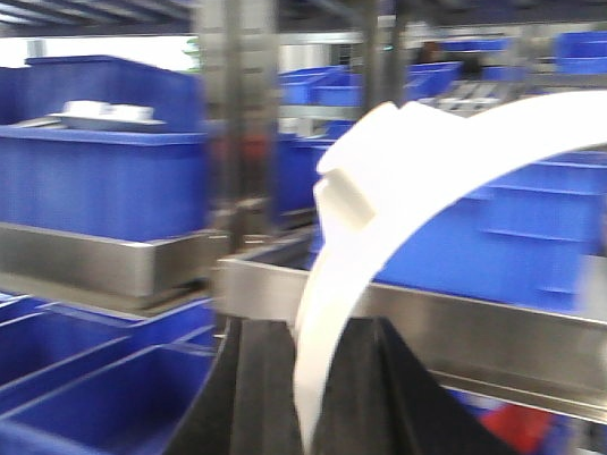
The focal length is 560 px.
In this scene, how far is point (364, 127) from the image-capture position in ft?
0.375

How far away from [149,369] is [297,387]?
1.236 m

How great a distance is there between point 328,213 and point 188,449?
0.054 metres

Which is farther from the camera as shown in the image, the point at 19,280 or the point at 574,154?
the point at 19,280

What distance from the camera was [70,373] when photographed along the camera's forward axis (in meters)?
1.166

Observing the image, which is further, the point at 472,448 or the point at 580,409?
the point at 580,409

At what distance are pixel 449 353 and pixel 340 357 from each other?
0.535 meters

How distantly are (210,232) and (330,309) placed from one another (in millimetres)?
755

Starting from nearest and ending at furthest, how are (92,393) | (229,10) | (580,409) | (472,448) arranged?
(472,448), (580,409), (229,10), (92,393)

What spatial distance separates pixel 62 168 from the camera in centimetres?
81.6

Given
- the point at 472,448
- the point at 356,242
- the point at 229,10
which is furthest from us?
the point at 229,10

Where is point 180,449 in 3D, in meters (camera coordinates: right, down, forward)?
(-0.017, 0.031, 0.079)

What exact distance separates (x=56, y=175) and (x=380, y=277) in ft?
1.645

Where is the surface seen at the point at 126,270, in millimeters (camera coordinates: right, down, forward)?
(-241, 59, 774)

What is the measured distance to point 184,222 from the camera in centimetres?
83.8

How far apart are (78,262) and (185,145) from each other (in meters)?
0.226

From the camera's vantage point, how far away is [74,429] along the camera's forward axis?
3.577 feet

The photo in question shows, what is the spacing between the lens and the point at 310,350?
98 mm

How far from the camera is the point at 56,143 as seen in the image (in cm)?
82.2

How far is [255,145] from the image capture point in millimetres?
810

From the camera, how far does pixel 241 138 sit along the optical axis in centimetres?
79.7

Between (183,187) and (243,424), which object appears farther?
(183,187)

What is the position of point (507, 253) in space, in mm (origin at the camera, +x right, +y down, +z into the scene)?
(210, 27, 581)
